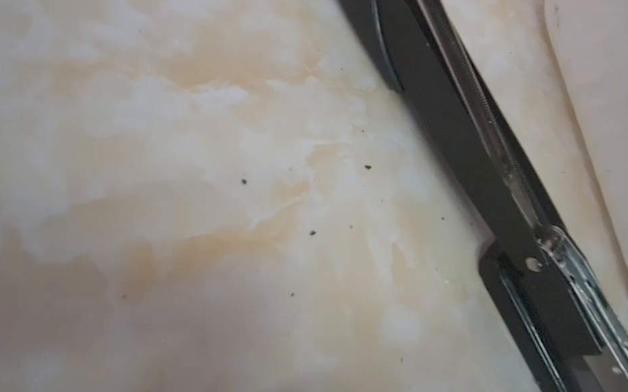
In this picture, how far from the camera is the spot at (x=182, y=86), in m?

The spot at (x=182, y=86) sits 0.140 meters from the camera.

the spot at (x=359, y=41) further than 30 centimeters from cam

No.

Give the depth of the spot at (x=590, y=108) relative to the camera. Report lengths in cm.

From the viewpoint of this photo, the spot at (x=590, y=108) is 23.1 centimeters away.

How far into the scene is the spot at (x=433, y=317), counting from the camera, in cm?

The spot at (x=433, y=317) lies at roughly 16.5 centimeters from the camera.

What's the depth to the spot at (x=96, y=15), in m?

Seen from the camera, the spot at (x=96, y=15) lies at a depth of 0.133 meters.

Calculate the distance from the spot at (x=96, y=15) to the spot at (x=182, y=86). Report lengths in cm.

The real-world distance between the spot at (x=96, y=15) and the spot at (x=182, y=86) is approximately 2.8 centimeters.

